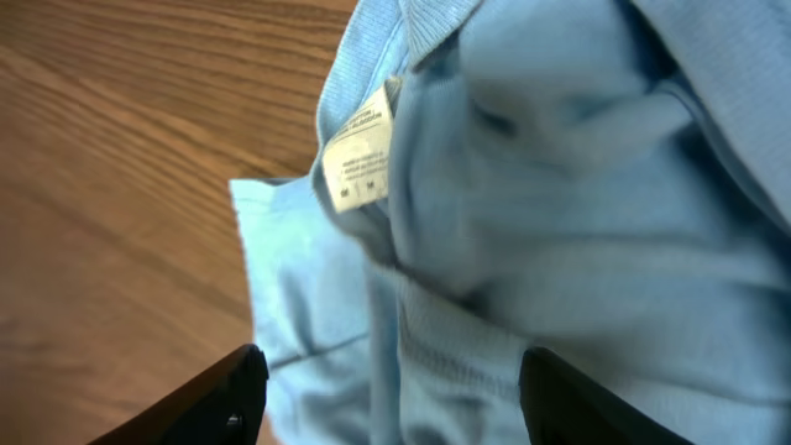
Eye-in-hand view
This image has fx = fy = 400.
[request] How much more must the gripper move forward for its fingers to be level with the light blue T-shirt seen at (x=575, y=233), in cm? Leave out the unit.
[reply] 4.9
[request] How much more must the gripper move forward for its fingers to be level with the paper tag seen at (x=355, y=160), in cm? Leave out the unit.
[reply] 7.0
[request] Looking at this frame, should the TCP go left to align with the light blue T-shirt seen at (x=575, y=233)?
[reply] No.
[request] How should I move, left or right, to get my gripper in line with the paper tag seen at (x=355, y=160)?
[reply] left
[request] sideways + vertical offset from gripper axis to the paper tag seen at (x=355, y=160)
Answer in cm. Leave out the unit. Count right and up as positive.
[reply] -1.4, 3.1
